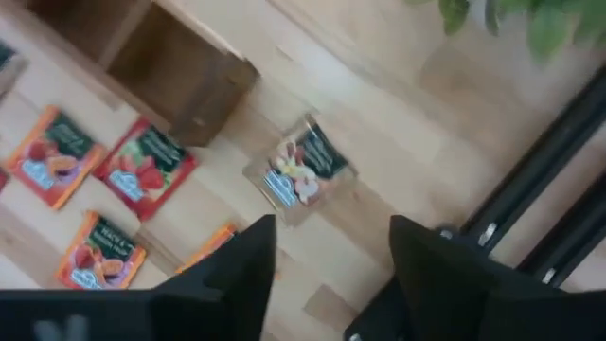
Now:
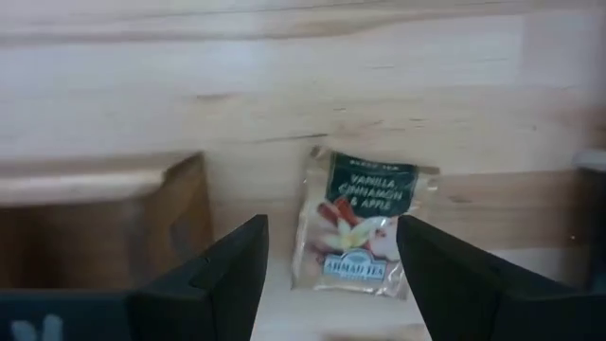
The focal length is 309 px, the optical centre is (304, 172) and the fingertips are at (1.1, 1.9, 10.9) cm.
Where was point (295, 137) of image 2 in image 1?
[305, 103]
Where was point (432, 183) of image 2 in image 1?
[349, 177]
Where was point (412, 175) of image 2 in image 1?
[341, 164]
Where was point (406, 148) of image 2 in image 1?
[350, 149]
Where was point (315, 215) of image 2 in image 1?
[284, 146]
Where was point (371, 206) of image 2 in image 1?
[312, 162]
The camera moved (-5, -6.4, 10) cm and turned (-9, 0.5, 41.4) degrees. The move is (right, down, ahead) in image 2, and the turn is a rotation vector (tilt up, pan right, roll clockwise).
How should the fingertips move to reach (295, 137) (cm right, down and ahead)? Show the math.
Match in image 1: (305, 103)
Lens distortion: small
Corrected for the turn = (305, 103) rotated by (9, -0.5, -41.4) degrees = (237, 73)
Parallax in y = 73 - 137 = -64 px
Pixels from centre = 73 - 172 = -99 px
Depth = (focal length × move down - pixels from centre × move ahead) / parallax = (309 × (-6.4) - (-99) × 10) / (-64) = (-1977.6 - (-990)) / (-64) = -987.6 / (-64) = 15.4 cm
Right of the camera = (x - centre x) × depth / focal length = (295 - 304) × 15.4 / 309 = -0.4 cm
Down from the camera = (y - centre y) × depth / focal length = (137 - 172) × 15.4 / 309 = -1.7 cm
Offset = (right, down, depth) - fingertips = (-0.4, -1.7, 15.4) - (1.1, 1.9, 10.9) = (-1.5, -3.6, 4.5) cm
Between the fingers? no
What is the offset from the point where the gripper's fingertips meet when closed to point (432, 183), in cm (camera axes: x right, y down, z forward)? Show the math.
Match in image 1: (349, 177)
Lens distortion: small
Corrected for the turn = (349, 177) rotated by (9, -0.5, -41.4) degrees = (322, 102)
Parallax in x = 322 - 432 = -110 px
Pixels from centre = 322 - 304 = 18 px
Depth = (focal length × move right - pixels from centre × move ahead) / parallax = (309 × (-5) - 18 × 10) / (-110) = (-1545 - 180) / (-110) = -1725 / (-110) = 15.7 cm
Right of the camera = (x - centre x) × depth / focal length = (432 - 304) × 15.7 / 309 = 6.5 cm
Down from the camera = (y - centre y) × depth / focal length = (183 - 172) × 15.7 / 309 = 0.6 cm
Offset = (right, down, depth) - fingertips = (6.5, 0.6, 15.7) - (1.1, 1.9, 10.9) = (5.4, -1.3, 4.8) cm
Between the fingers? no
